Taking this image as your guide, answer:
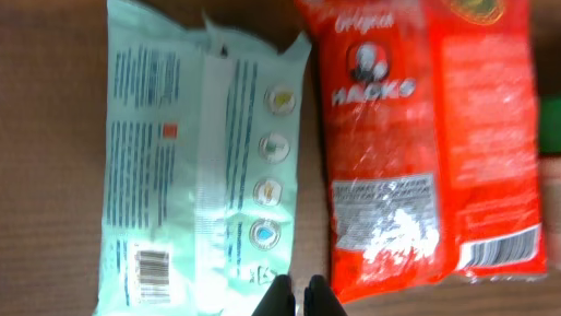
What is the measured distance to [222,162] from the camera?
140mm

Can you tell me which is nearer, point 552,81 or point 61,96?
point 61,96

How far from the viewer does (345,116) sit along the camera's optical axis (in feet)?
0.478

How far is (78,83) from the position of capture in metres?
0.153

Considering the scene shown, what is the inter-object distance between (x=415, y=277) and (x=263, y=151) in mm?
88

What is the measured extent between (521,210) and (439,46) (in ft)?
0.265

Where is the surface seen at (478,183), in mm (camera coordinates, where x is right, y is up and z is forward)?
(85, -11, 148)

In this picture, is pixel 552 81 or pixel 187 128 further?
pixel 552 81

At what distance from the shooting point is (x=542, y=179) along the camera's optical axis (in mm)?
154

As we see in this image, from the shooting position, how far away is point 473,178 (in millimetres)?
147

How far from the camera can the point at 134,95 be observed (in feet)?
0.452

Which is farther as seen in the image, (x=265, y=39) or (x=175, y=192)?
(x=265, y=39)

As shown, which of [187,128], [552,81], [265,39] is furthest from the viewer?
[552,81]

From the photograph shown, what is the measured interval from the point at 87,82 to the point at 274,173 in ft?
0.288

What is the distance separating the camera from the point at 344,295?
15.9cm

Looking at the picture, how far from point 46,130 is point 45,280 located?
0.207ft

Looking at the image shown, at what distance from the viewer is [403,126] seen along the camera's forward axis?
14.4cm

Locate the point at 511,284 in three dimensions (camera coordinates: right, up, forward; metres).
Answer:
(0.130, -0.071, 0.190)

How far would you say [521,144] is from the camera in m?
0.147

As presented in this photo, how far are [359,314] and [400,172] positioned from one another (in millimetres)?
80

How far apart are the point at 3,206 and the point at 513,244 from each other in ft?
0.721

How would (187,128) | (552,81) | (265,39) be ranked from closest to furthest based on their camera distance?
1. (187,128)
2. (265,39)
3. (552,81)

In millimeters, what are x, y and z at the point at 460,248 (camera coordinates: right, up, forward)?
(78, -39, 148)
